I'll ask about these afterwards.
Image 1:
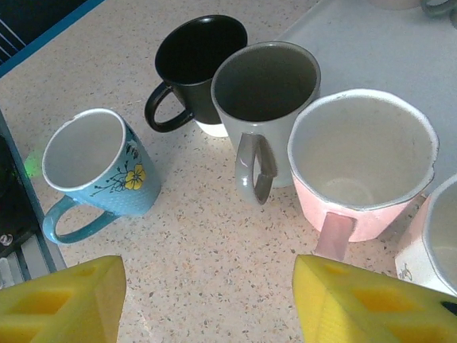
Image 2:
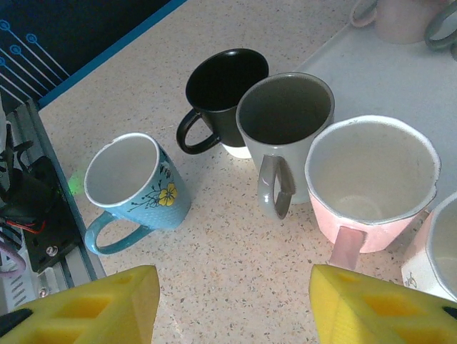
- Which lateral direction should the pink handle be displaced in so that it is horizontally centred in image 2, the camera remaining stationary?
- Left.
